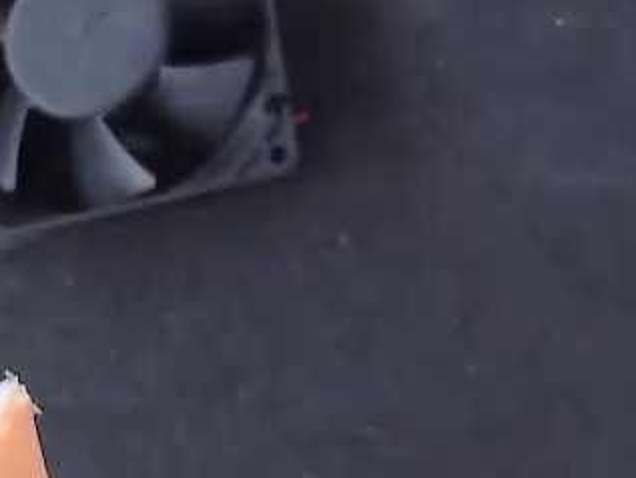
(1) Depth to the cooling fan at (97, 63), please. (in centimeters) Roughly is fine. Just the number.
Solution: 26
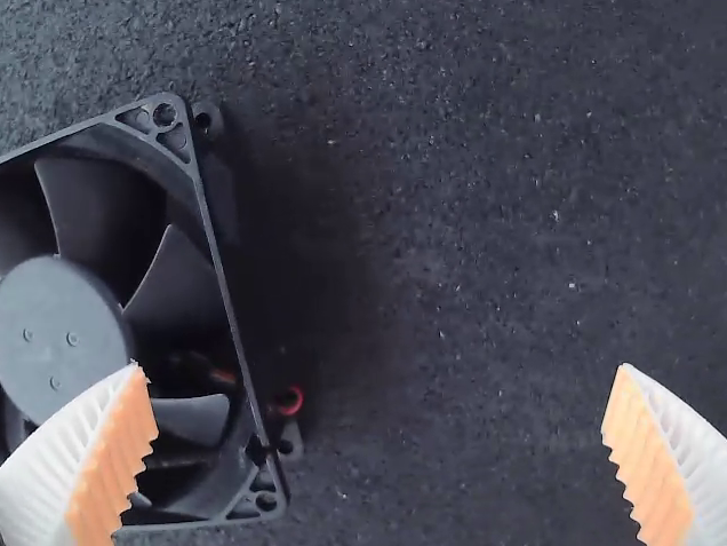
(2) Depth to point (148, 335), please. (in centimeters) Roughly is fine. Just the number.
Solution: 13
